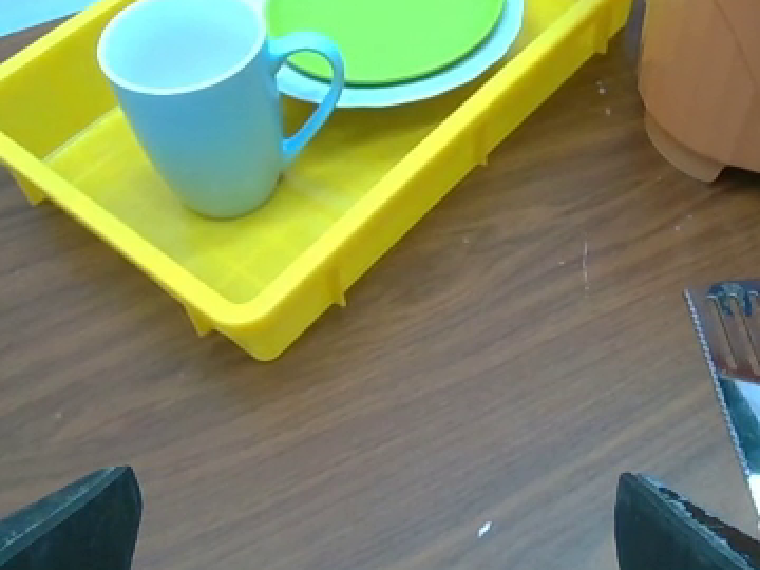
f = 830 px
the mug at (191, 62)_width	11 cm
